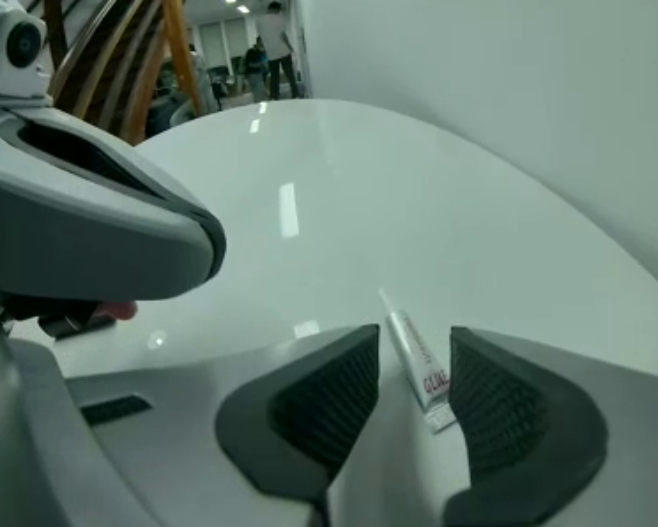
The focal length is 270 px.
Could you estimate how far pixel (349, 15) is from the camera in centimeters? Round it. Leave out the unit.
Answer: 63
Could you estimate how far pixel (177, 227) is from the camera in centimeters? Round it. Leave out the unit.
Answer: 8
Could you estimate how far pixel (533, 246) is from the camera in centimeters? Round it. Leave out the unit.
Answer: 15
